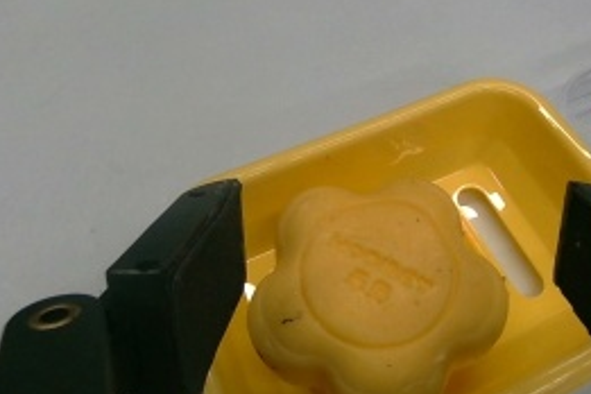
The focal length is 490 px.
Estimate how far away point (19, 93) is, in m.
0.206
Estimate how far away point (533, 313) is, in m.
0.153
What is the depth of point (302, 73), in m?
0.212
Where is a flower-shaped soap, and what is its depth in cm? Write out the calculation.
Position in the image: (379, 304)
Endpoints: (291, 382), (454, 206)
Apparent size = √((454 - 291)² + (382 - 206)²) = 240 px
Physical size ≈ 6.0 cm
Distance from the camera = focal length · physical size / apparent size = 490 · 6.0 / 240 = 12.2 cm
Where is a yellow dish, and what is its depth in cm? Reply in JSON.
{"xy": [481, 139], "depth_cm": 17.2}
